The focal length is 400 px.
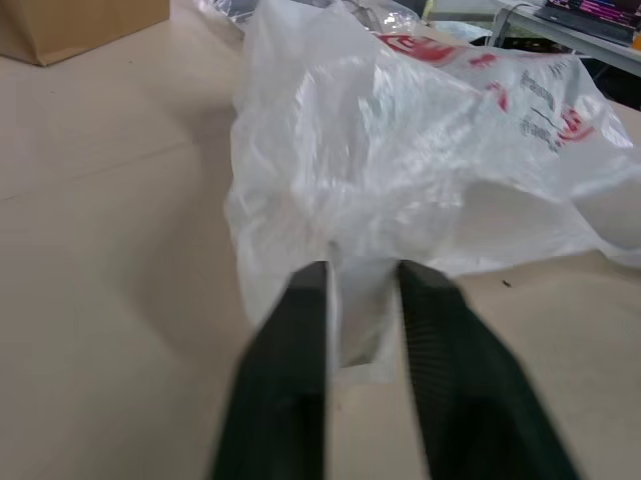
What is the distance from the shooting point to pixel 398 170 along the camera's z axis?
0.114 meters

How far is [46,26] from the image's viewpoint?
0.291 metres

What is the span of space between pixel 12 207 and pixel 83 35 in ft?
0.682

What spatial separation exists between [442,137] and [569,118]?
0.125 meters

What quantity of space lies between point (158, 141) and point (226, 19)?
0.888 ft

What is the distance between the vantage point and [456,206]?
0.369 ft

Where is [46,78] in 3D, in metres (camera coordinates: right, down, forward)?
(-0.205, -0.122, 0.291)

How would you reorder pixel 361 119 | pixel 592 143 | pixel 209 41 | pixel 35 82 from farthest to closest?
pixel 209 41 → pixel 35 82 → pixel 592 143 → pixel 361 119

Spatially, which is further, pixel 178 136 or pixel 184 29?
pixel 184 29

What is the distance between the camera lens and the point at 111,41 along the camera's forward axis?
357 millimetres

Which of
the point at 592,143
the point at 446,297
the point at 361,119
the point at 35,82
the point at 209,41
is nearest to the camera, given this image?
the point at 446,297

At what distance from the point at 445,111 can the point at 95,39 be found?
0.338 metres

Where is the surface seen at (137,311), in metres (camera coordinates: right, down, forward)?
(-0.072, 0.028, 0.154)

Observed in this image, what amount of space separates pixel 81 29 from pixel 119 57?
32 millimetres

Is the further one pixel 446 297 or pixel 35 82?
pixel 35 82

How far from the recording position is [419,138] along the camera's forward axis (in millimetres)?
121

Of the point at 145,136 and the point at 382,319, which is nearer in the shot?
the point at 382,319

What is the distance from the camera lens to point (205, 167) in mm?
239

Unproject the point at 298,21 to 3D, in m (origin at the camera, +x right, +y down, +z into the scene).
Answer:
(-0.010, -0.101, 0.178)

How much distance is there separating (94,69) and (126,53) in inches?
1.70

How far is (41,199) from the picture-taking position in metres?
0.194

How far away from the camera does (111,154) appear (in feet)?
0.763

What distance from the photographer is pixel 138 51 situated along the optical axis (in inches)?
13.86
